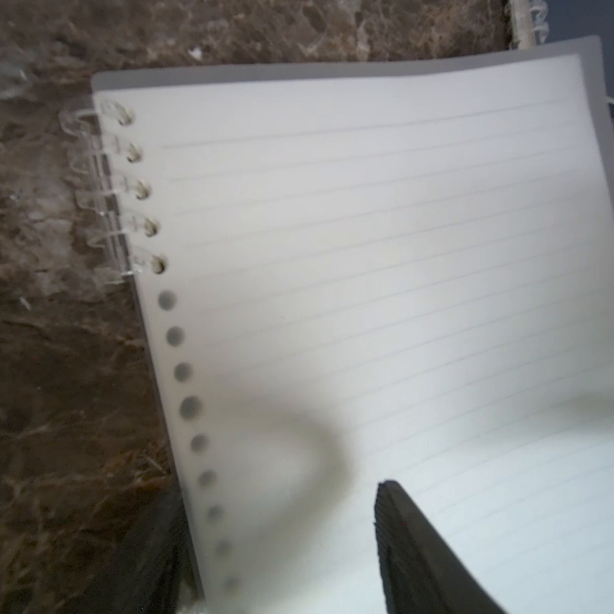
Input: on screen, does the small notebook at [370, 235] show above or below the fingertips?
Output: above
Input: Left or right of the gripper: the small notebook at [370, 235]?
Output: right
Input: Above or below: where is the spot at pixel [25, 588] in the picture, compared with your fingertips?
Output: below
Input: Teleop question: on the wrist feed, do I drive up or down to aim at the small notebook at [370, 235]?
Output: up
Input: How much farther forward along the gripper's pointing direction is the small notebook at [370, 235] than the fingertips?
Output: 5.2 cm
